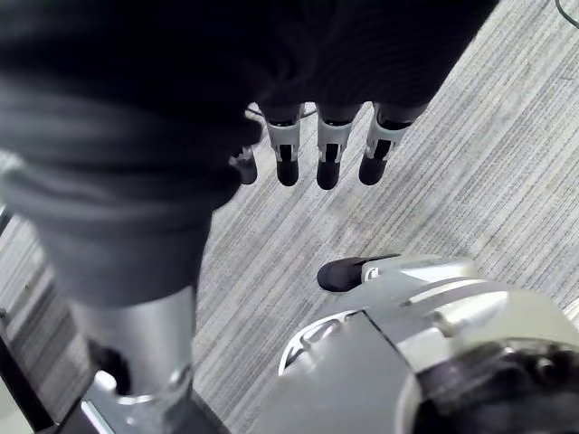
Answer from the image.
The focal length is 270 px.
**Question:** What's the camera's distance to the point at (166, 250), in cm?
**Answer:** 6.3 cm

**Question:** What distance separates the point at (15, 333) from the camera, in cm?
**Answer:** 75.3 cm

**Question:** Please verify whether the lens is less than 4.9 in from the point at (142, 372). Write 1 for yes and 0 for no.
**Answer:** 1

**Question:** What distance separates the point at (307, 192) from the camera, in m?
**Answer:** 0.612 m

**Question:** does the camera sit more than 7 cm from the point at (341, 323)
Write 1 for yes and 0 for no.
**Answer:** 1

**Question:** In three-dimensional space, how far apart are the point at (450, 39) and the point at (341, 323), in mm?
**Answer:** 126 mm

